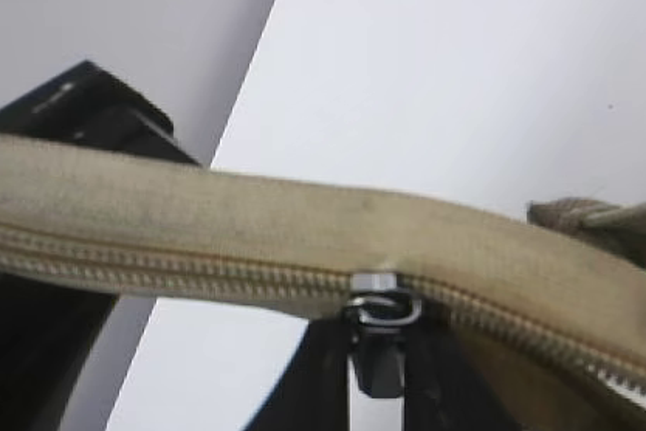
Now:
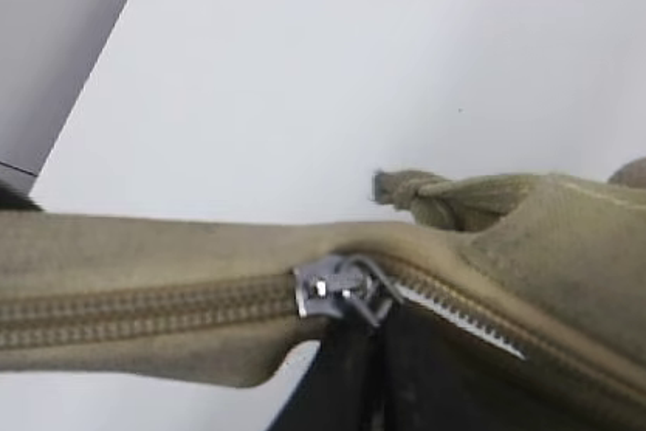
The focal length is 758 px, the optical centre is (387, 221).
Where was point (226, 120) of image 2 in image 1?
[354, 139]
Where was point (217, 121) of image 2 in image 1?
[345, 141]
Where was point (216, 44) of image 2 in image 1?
[337, 63]
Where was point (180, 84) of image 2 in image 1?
[306, 108]
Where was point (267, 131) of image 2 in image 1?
[395, 145]
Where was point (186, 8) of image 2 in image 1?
[306, 31]
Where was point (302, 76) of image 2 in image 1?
[427, 85]
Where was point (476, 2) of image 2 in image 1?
out of view
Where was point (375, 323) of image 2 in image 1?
on the gripper
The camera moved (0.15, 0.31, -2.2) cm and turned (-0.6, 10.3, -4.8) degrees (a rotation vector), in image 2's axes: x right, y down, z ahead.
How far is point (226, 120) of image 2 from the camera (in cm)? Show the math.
Match in image 1: (354, 139)
Lens distortion: small
Without the rotation = (354, 139) rotated by (0.6, -10.3, 4.8) degrees = (223, 121)
Parallax in x = 223 - 226 = -3 px, too small to triangulate
Depth by eye: about 45.1 cm
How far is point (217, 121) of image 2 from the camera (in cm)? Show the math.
Match in image 1: (345, 141)
Lens distortion: small
Without the rotation = (345, 141) rotated by (0.6, -10.3, 4.8) degrees = (213, 122)
Parallax in x = 213 - 217 = -4 px, too small to triangulate
Depth by eye: about 45.4 cm
